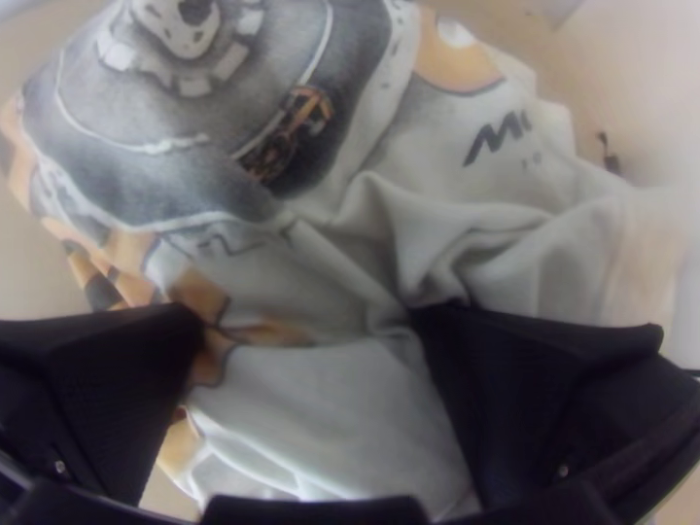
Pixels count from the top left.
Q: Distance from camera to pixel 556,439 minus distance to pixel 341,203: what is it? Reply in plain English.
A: Approximately -4.8 cm.
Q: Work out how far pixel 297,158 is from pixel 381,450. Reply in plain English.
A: Around 8.9 cm, point to point.
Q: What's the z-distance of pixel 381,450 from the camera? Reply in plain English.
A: 8.6 cm from the camera.
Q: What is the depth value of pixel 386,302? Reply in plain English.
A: Roughly 9.8 cm.
